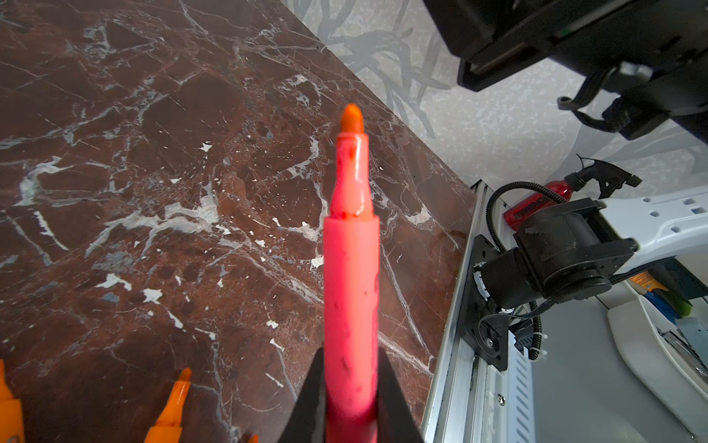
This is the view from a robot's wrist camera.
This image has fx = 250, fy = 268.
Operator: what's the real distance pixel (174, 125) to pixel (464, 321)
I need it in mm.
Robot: approximately 369 mm
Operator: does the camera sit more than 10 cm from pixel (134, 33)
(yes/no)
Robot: yes
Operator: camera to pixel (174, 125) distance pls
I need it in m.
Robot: approximately 0.244 m
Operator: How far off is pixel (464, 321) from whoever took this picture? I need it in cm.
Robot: approximately 29.3 cm
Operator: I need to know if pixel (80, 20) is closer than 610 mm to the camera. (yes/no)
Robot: yes
